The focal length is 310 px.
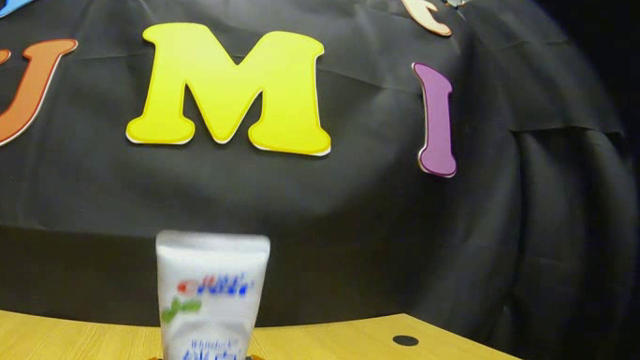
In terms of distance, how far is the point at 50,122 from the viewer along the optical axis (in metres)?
0.331

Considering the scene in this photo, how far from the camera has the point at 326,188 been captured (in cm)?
52.4

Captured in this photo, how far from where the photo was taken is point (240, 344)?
0.304 ft

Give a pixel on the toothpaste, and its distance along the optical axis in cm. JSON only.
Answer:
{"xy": [210, 338], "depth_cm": 8.6}

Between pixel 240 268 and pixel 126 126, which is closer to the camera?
pixel 240 268

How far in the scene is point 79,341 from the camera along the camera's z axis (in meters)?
0.228

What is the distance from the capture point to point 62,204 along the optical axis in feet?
1.031

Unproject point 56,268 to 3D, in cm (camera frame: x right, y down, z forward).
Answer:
(-37.7, 13.5, 29.1)

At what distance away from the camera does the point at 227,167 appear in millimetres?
456

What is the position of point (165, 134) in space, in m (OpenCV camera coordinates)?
(-0.233, -0.091, 0.421)

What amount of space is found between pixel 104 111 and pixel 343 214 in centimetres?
45.3

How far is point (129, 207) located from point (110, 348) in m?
0.235

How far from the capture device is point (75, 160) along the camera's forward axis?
0.340 m

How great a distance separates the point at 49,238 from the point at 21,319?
0.156 metres

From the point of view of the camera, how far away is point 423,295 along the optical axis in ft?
2.015

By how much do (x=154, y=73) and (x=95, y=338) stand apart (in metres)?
0.494
